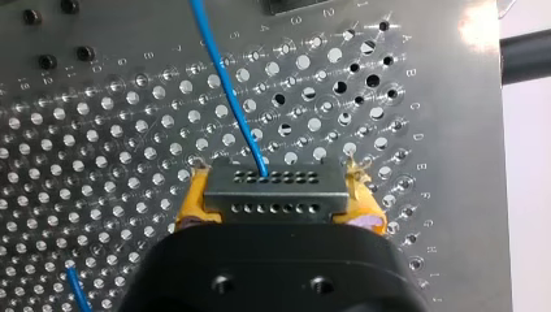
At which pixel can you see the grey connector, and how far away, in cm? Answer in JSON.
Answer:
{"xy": [273, 178], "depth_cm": 12.3}

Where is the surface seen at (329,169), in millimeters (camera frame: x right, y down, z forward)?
(18, 3, 127)

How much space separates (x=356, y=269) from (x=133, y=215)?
0.26m

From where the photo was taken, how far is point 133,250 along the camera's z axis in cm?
31.0

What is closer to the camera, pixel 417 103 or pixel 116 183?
pixel 417 103

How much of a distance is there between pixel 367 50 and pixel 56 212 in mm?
265

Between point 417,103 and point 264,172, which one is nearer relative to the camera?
point 264,172

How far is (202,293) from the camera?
71mm

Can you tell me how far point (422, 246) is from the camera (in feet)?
0.89

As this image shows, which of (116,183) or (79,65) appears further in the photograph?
(116,183)

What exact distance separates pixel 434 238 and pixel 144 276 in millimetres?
235

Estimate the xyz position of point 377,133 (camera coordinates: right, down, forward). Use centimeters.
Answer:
(6.7, -1.8, 25.2)

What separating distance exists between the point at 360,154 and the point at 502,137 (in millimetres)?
85

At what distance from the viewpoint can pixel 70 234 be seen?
316mm

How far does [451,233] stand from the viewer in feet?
0.86

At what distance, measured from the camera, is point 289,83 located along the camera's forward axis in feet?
0.82

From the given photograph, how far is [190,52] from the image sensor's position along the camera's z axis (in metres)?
0.26

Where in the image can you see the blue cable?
(228, 83)

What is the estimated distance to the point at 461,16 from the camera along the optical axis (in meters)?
0.22
